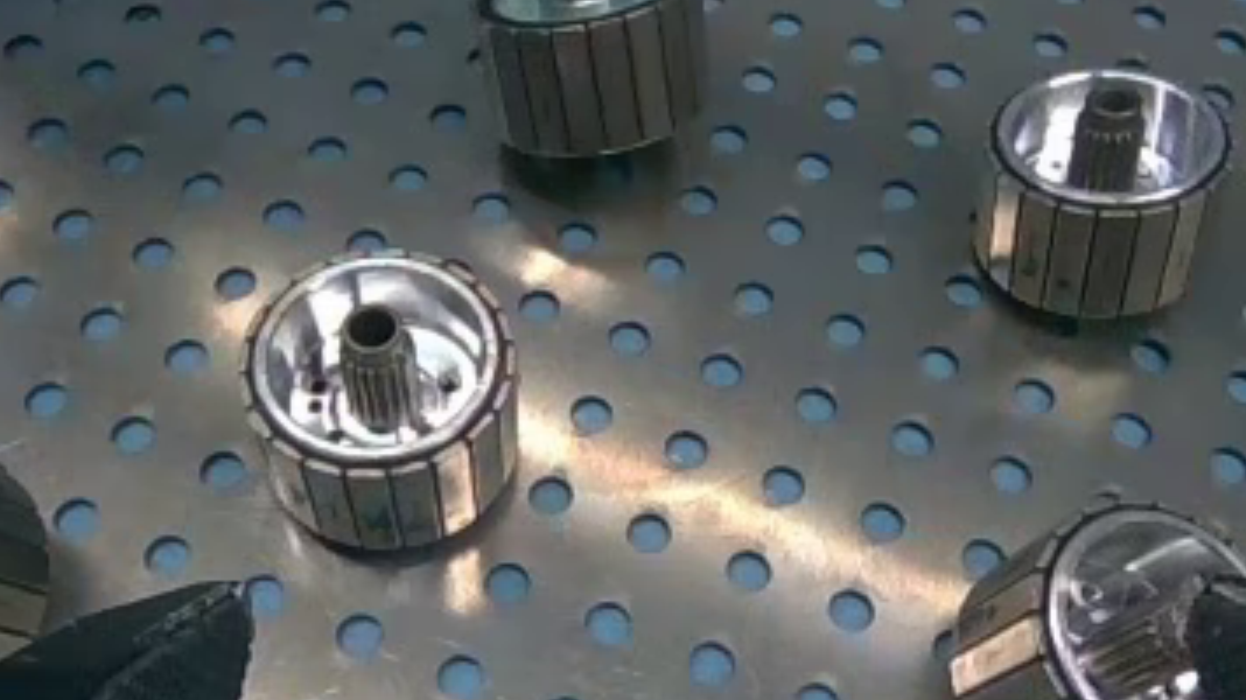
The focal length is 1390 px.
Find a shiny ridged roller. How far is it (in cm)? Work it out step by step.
Location: (596, 64)
Endpoints: (485, 60), (702, 48)
Size in the image = √((702 − 485)² + (60 − 48)²) = 217 px
Physical size ≈ 3.6 cm
Distance from the camera = focal length × physical size ÷ size in the image = 1390 × 3.6 ÷ 217 = 23.1 cm
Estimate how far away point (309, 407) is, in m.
0.20
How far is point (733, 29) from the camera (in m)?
0.27
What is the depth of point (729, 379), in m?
0.23
